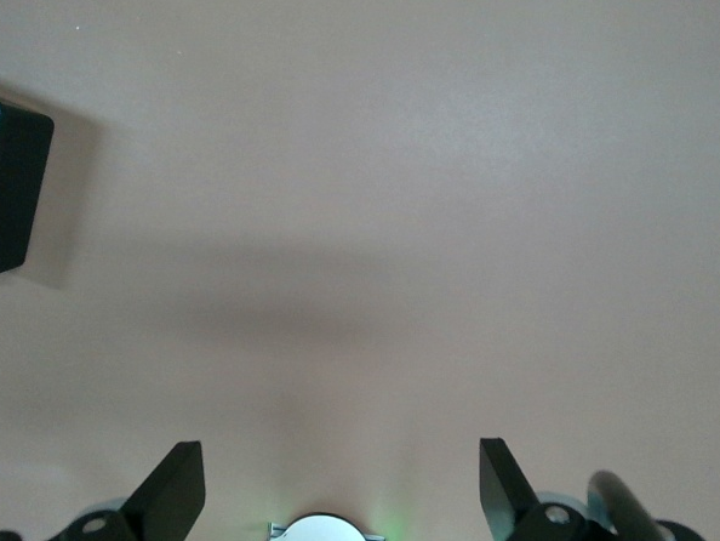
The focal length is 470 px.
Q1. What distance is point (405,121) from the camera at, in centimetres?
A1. 61.9 centimetres or so.

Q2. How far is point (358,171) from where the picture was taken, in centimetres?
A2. It's roughly 63.7 centimetres from the lens.

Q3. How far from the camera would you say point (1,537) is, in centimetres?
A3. About 10.0 centimetres from the camera.

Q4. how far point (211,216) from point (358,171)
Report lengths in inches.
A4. ~8.5 inches

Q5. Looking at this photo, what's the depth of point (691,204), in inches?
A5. 23.8 inches from the camera.

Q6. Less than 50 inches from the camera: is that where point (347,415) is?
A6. yes

